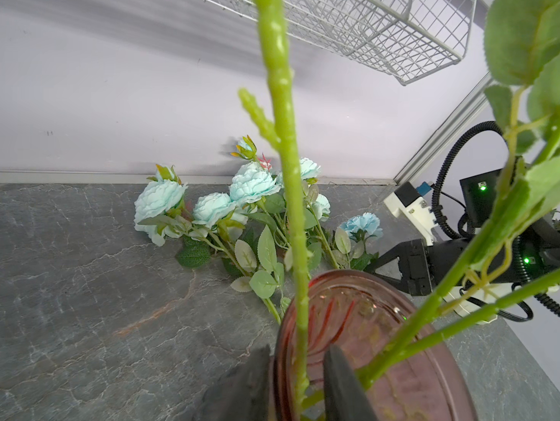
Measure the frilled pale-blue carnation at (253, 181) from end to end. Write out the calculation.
Real size ≈ 6.2 cm
Edge pixels: (229, 192), (270, 174)
Apparent size = √((270 − 229)² + (192 − 174)²) = 45 px
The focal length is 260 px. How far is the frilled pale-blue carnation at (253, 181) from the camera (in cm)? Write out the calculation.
Distance from the camera = focal length × real size / apparent size = 260 × 6.2 / 45 = 35.8 cm
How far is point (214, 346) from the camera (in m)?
0.285
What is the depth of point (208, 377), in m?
0.266
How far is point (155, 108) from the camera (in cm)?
34.0
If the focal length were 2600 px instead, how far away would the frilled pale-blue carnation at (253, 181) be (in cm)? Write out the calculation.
Distance from the camera = focal length × real size / apparent size = 2600 × 6.2 / 45 = 358.2 cm
